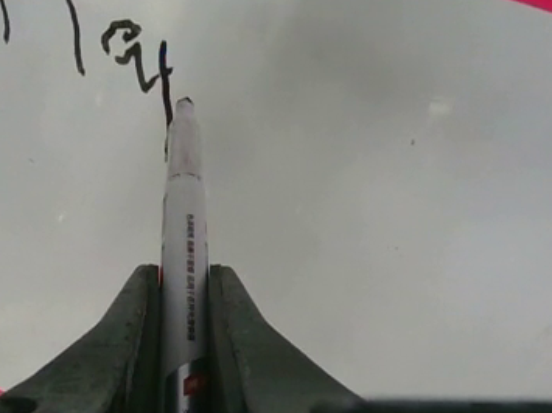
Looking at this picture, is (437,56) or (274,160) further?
(274,160)

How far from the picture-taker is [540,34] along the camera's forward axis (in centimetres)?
20.4

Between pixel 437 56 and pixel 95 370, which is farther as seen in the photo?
pixel 437 56

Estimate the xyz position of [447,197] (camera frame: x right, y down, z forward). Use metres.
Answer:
(0.058, -0.003, 0.242)

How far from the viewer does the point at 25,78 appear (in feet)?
0.807

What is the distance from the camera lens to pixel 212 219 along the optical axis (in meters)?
0.268

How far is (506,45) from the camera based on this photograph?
0.679ft

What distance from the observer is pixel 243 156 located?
24.8cm

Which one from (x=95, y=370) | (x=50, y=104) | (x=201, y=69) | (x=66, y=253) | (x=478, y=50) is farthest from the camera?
(x=66, y=253)

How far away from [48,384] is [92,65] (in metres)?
0.178

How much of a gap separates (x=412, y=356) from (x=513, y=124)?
0.113 m

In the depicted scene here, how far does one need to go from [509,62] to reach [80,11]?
140 mm

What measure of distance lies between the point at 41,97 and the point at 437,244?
15.9 centimetres

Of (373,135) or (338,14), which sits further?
(373,135)

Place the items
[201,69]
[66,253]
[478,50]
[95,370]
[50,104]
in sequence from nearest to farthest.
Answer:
1. [95,370]
2. [478,50]
3. [201,69]
4. [50,104]
5. [66,253]

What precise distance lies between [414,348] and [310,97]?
0.120 meters

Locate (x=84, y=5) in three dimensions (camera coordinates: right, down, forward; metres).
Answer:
(-0.066, -0.070, 0.225)

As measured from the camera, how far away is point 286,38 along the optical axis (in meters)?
0.218

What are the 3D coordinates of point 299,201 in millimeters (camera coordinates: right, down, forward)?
(8, -2, 254)

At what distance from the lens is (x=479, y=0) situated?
0.201 m

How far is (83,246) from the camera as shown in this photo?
0.291 metres

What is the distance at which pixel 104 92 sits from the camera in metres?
0.243
